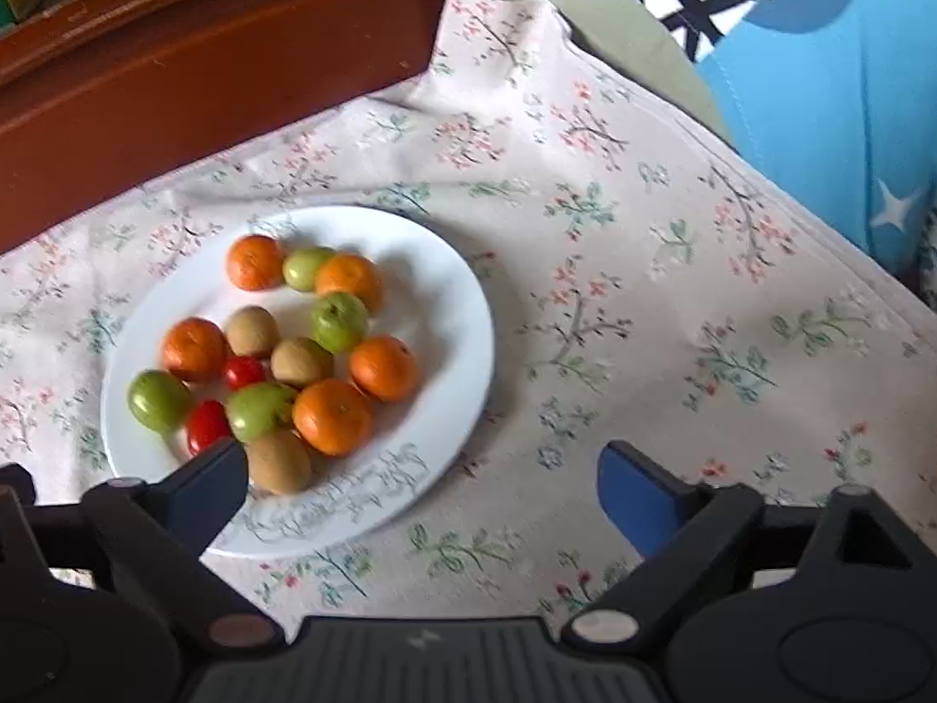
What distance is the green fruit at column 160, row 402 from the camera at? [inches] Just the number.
11
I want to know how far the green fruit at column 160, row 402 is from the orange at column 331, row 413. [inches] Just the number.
3
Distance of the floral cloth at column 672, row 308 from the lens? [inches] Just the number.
11
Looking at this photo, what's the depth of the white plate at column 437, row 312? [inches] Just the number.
12
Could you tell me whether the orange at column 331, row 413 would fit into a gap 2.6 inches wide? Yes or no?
yes
